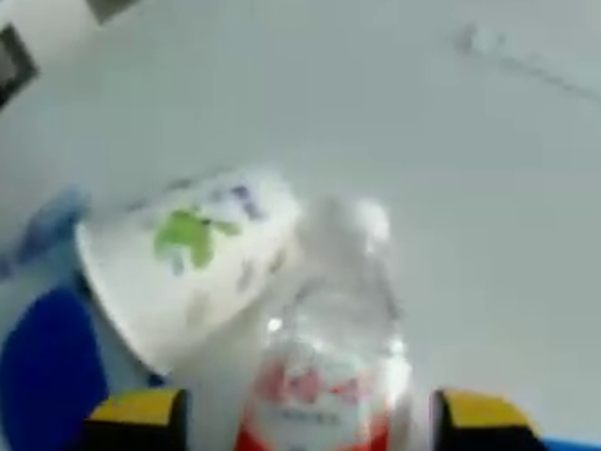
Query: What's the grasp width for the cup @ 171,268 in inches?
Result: 2.1 inches.
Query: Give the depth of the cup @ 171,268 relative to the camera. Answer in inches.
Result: 5.0 inches.
